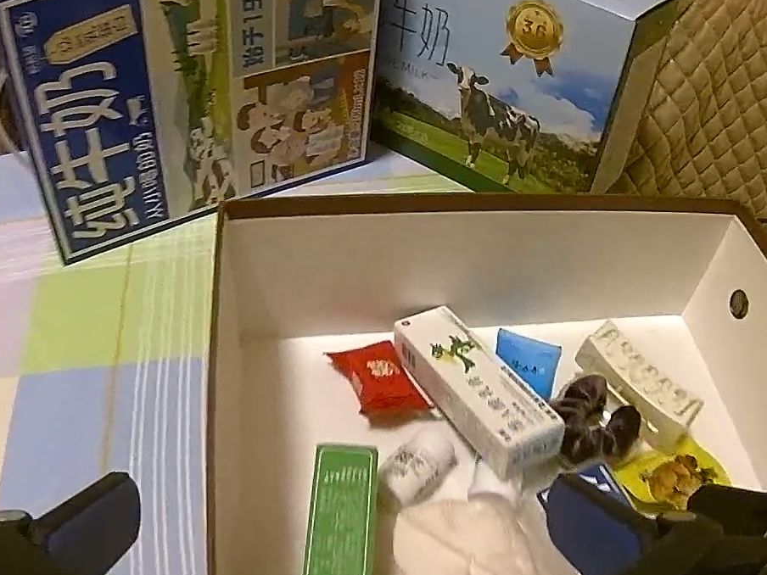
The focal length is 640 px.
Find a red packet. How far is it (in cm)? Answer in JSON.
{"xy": [376, 374], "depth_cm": 37.2}
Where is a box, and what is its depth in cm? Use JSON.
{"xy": [187, 64], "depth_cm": 39.6}
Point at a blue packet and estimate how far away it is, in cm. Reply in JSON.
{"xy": [536, 359], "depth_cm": 41.3}
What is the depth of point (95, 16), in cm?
33.5
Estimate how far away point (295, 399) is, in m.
0.39
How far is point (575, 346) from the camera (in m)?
0.43
